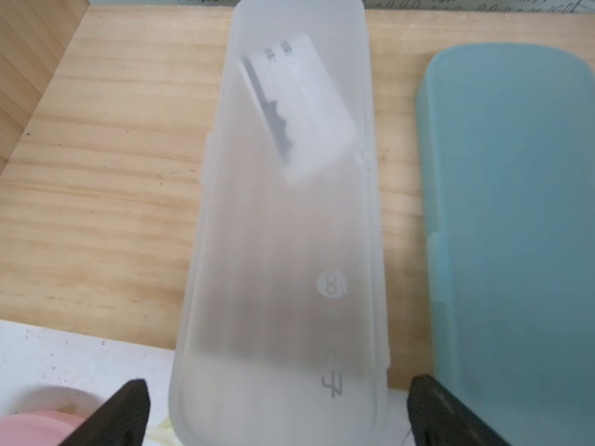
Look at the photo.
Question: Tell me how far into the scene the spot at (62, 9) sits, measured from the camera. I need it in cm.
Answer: 17.3

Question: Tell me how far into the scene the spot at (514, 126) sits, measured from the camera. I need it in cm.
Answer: 13.5

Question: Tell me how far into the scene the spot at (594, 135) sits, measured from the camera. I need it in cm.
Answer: 13.3

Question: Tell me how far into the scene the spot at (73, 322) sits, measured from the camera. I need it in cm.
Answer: 11.8

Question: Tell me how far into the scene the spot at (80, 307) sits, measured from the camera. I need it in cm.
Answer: 12.0

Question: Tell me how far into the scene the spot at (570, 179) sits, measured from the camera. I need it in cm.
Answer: 12.5

